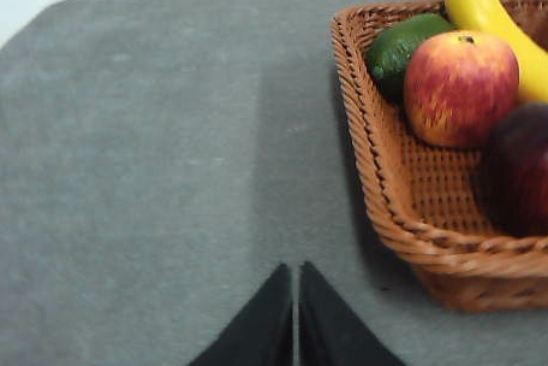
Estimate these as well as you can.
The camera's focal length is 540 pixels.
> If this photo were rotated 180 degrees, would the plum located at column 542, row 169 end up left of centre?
yes
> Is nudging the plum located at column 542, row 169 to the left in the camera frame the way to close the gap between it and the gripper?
yes
